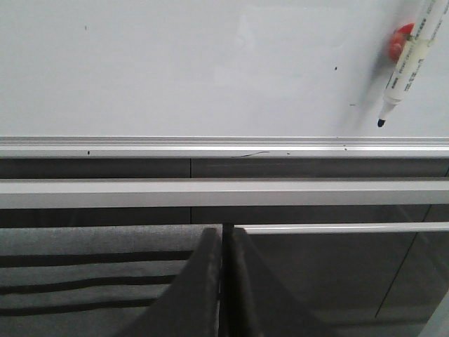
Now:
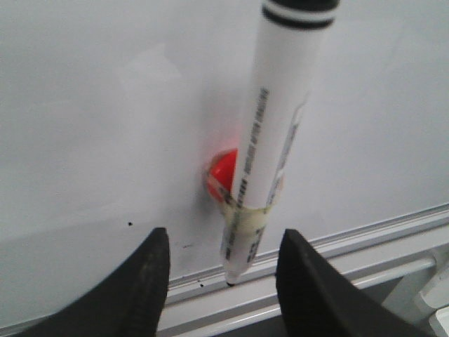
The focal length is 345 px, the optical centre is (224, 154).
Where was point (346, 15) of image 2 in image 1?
out of view
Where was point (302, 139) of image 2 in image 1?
[446, 23]
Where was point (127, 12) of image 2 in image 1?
out of view
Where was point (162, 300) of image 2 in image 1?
on the gripper
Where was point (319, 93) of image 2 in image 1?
out of view
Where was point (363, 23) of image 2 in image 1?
out of view
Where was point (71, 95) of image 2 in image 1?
out of view
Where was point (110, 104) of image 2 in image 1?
out of view
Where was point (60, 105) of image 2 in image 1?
out of view
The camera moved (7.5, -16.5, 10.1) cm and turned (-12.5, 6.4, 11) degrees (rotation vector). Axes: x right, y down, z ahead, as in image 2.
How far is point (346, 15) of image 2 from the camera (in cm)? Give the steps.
In image 1: out of view, so can't triangulate
Estimated depth ≈ 10.0 cm
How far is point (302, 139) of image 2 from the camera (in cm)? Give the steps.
In image 1: (446, 23)
Lens distortion: small
Corrected for the turn = (446, 23) rotated by (12.5, -6.4, -11) degrees = (381, -101)
Parallax in y = -101 - 139 = -240 px
Pixels from centre = -101 - 154 = -255 px
Depth = (focal length * move down - pixels from centre * move ahead) / parallax = (345 * (-16.5) - (-255) * 10.1) / (-240) = (-5692.5 - (-2575.5)) / (-240) = -3117 / (-240) = 13.0 cm
